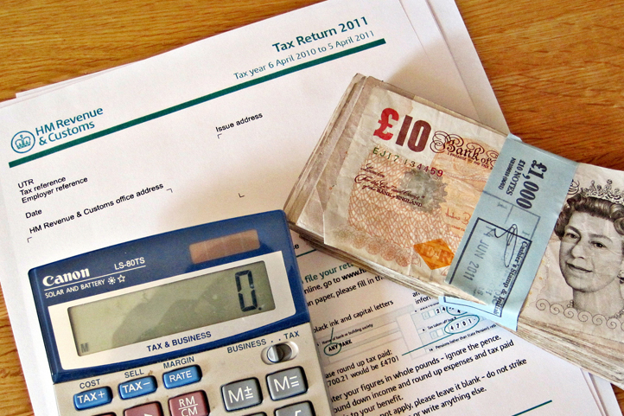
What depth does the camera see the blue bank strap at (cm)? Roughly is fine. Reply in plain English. It's 26 cm away.
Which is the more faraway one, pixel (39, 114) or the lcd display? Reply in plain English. Pixel (39, 114) is farther.
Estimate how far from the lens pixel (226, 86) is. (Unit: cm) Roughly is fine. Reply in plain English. Depth: 29 cm.
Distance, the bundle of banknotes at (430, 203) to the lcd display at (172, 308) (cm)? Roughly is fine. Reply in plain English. Close to 11 cm.
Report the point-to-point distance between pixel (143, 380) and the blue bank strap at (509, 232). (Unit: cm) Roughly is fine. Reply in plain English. Around 15 cm, point to point.
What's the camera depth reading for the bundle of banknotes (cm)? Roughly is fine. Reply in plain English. About 26 cm from the camera.
